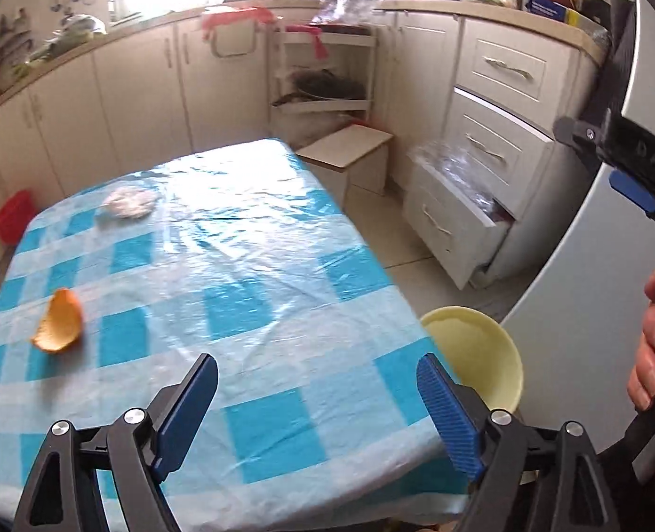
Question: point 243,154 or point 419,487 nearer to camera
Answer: The nearer to the camera, of point 243,154 and point 419,487, is point 419,487.

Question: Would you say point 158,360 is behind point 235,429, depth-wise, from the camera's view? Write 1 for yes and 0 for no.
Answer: 1

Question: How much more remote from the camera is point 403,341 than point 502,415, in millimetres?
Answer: The difference in camera distance, point 403,341 minus point 502,415, is 144 mm.

